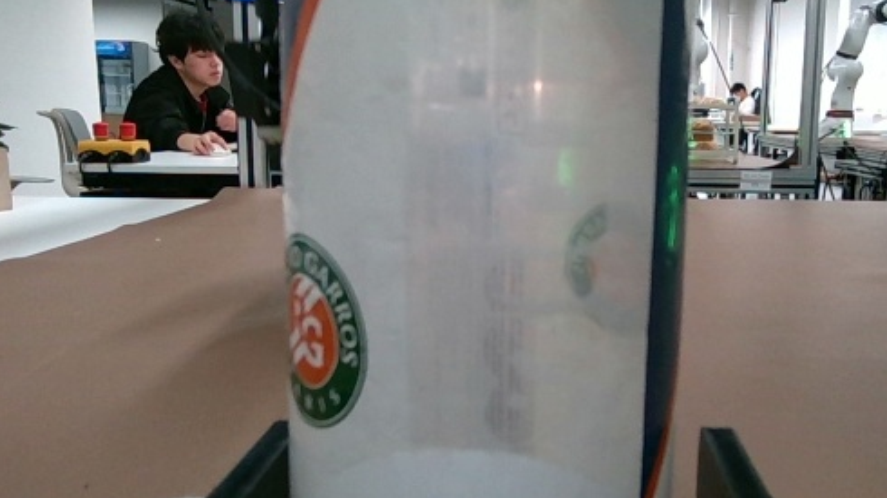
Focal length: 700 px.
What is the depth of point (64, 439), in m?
0.32
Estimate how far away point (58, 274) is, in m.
0.62
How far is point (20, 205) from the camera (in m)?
1.05
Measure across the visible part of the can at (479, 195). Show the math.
True size ≈ 6.4 cm
Edges: (285, 195), (683, 195)
Apparent size = 683 - 285 = 398 px
